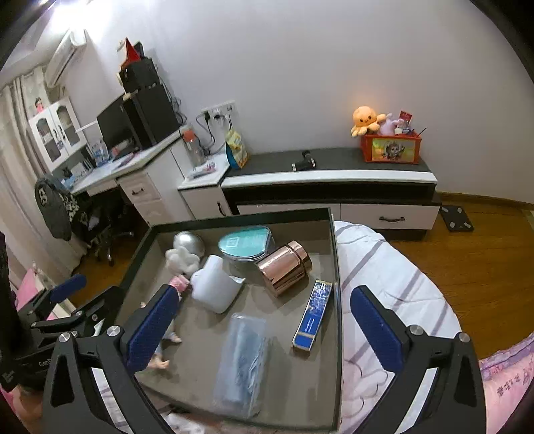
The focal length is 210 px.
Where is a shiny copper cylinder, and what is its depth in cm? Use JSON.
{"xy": [286, 265], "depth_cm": 21.5}
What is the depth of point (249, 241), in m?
0.26
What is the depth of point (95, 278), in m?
1.45
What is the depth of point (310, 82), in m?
0.90
